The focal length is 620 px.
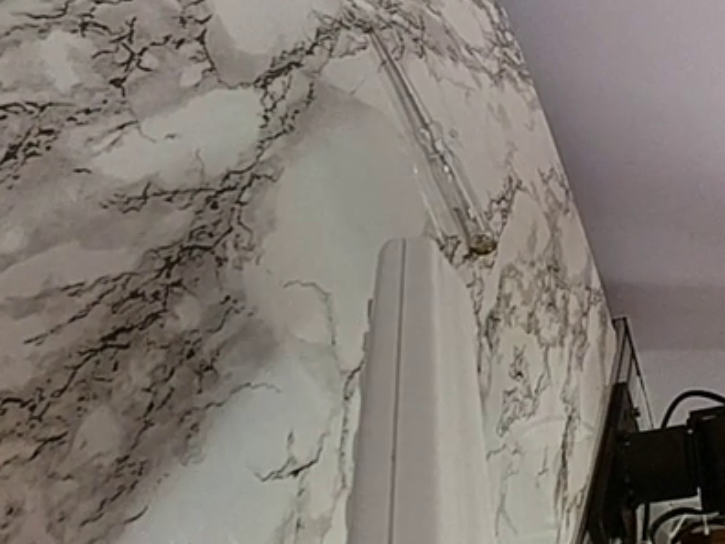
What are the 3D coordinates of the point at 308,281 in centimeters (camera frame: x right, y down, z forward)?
(-1.8, 0.3, 20.3)

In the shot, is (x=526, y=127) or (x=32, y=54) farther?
(x=526, y=127)

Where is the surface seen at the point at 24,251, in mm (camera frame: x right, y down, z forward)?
(-74, -4, 122)

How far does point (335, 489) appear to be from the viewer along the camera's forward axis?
18.8cm

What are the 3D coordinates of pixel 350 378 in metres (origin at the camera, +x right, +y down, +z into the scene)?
(-0.004, 0.036, 0.209)

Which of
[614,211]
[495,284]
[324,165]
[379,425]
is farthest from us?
[614,211]

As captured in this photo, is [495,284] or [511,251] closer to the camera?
[495,284]

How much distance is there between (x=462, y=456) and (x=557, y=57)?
564 millimetres

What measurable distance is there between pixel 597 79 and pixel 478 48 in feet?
0.66

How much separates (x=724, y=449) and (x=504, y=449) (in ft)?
0.70

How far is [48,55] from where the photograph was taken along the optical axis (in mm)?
135

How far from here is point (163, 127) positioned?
16.4 centimetres

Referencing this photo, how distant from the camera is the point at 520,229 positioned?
0.40 metres

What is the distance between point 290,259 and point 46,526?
113 mm

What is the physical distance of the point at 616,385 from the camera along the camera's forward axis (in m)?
0.53

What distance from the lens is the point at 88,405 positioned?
0.13 meters

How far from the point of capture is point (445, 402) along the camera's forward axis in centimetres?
9.5

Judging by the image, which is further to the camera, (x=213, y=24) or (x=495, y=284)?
(x=495, y=284)

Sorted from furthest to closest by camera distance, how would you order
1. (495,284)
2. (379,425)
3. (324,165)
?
(495,284), (324,165), (379,425)

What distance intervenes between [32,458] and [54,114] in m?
0.08

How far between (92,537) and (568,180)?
1.896 ft

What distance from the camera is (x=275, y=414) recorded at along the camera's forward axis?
17.5 centimetres

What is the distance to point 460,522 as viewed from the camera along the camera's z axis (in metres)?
0.08
